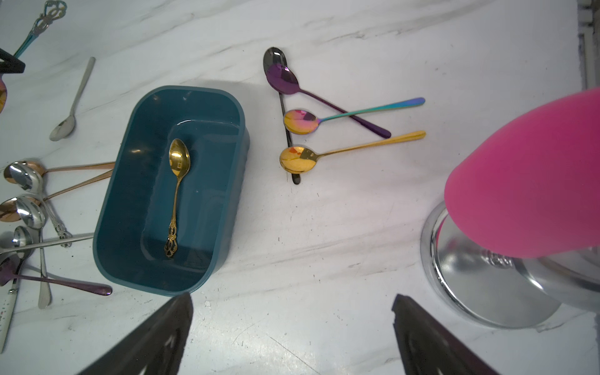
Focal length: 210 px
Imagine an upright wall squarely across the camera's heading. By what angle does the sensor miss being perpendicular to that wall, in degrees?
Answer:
13 deg
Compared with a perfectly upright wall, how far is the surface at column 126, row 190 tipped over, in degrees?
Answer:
11 deg
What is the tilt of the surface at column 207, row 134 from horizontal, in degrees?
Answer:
2 deg
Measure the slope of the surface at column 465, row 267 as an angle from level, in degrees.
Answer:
3 deg
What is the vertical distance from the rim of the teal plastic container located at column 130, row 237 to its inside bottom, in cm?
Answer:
6 cm
